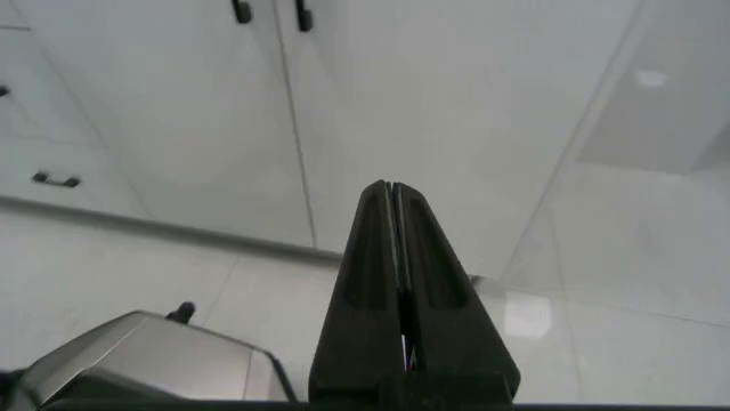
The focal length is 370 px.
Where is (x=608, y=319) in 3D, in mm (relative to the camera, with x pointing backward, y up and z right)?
(-795, -250, 528)

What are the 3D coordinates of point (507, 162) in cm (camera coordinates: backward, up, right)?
(-56.6, 6.0, 21.9)

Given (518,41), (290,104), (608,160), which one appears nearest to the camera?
(518,41)

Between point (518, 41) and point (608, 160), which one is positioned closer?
point (518, 41)

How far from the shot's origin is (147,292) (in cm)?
86.4

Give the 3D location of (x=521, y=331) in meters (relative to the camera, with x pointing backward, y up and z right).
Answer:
(-0.783, -0.271, 0.335)

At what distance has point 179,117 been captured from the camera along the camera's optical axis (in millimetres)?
633

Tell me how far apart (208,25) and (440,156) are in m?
0.375

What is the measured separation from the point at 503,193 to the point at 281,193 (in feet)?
1.334

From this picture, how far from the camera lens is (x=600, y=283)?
2.774ft

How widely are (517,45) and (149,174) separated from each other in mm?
715

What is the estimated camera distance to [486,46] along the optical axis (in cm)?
44.5

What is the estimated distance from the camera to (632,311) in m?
0.802

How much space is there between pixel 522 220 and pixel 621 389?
389 millimetres

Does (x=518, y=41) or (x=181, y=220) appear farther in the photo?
(x=181, y=220)

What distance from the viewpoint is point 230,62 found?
20.93 inches

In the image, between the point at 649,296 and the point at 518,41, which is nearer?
the point at 518,41

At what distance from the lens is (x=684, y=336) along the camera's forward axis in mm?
767

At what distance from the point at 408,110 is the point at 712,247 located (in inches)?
35.49

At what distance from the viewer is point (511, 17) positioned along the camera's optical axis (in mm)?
417

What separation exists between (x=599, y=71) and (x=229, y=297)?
2.634 ft

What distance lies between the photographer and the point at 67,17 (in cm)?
53.4

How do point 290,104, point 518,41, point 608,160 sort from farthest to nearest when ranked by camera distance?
point 608,160, point 290,104, point 518,41
